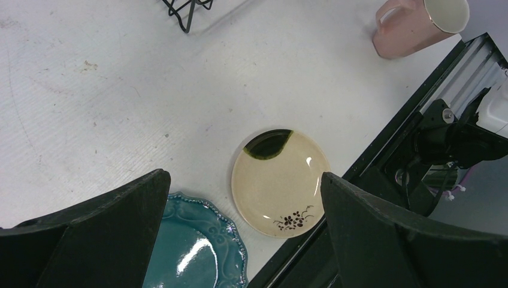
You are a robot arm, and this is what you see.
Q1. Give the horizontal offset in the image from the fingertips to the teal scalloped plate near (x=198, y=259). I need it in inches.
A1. 2.5 inches left

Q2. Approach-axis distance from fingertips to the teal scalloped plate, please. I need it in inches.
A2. 0.6 inches

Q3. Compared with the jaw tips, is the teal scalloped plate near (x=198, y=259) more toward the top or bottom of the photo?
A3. bottom

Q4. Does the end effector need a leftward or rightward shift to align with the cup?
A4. right

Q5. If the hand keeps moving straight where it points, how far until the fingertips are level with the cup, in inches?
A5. 11.0 inches

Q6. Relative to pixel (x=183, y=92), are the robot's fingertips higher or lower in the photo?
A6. lower

